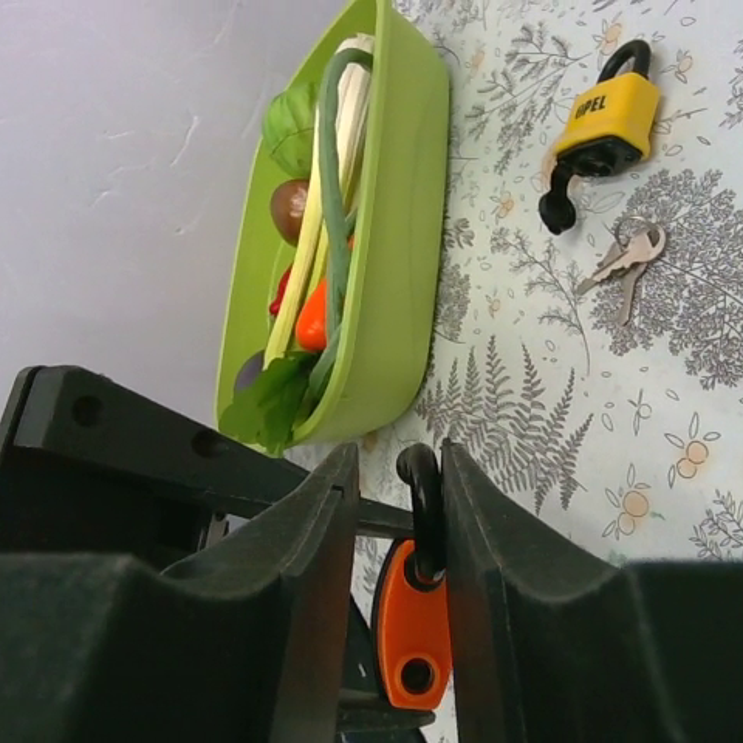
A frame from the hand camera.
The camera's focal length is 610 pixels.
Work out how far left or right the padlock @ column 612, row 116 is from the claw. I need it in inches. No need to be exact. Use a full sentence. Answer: Measured left/right from the fingertips, the padlock @ column 612, row 116 sits 4in to the right.
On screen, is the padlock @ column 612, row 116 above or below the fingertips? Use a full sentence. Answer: In the image, the padlock @ column 612, row 116 is above the fingertips.
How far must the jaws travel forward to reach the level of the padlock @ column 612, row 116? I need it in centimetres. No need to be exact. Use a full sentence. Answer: Projected onto the approach axis, the distance from the fingertips to the padlock @ column 612, row 116 comes to 20cm.
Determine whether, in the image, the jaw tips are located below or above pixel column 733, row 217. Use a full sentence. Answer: The jaw tips appear below pixel column 733, row 217 in the image.
